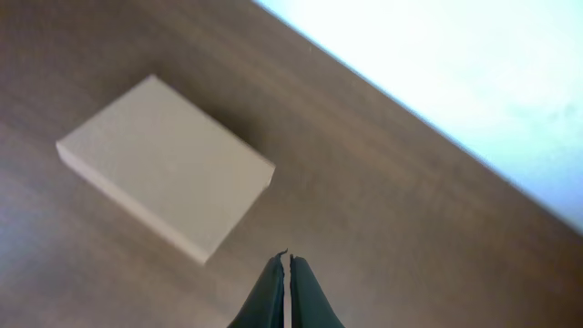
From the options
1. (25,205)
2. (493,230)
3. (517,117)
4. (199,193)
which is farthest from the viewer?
(493,230)

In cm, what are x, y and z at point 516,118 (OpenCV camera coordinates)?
(36.1, -7.0, 46.4)

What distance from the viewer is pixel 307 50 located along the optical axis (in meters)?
0.552

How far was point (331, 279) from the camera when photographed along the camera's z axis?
452mm

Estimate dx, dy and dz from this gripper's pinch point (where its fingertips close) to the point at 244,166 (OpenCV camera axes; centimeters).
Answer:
(-5.4, -3.1, 26.7)

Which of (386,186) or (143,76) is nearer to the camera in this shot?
(143,76)

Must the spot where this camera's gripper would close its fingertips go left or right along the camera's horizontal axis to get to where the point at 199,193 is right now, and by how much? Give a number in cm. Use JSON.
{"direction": "left", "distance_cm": 10.3}

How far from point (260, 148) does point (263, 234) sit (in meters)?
0.136

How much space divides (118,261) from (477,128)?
611mm

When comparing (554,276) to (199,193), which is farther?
(554,276)

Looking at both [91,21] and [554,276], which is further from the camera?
[554,276]

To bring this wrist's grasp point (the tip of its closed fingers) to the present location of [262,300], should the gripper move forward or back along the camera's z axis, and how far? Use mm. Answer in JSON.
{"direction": "back", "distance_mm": 30}

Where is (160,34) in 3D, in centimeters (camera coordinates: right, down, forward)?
(-21.6, -21.7, 49.4)

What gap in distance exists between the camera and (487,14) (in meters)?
0.367

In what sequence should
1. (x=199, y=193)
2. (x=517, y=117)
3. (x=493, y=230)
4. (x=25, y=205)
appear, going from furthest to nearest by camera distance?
(x=493, y=230) → (x=517, y=117) → (x=25, y=205) → (x=199, y=193)

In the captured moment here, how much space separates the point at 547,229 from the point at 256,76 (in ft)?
2.054

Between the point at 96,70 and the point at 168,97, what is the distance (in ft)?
0.605

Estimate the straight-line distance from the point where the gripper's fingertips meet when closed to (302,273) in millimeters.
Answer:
17

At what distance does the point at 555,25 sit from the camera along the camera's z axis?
0.340m

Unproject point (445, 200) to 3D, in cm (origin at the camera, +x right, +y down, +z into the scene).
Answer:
(28.5, 6.9, 53.4)

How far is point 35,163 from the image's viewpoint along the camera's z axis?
1.324ft

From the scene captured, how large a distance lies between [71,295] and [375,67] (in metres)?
0.579

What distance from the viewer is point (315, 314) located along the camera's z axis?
59 mm

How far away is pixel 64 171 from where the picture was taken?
0.409 meters

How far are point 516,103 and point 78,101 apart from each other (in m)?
0.658

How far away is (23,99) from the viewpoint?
0.421 metres

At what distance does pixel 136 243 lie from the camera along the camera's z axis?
40.6 centimetres
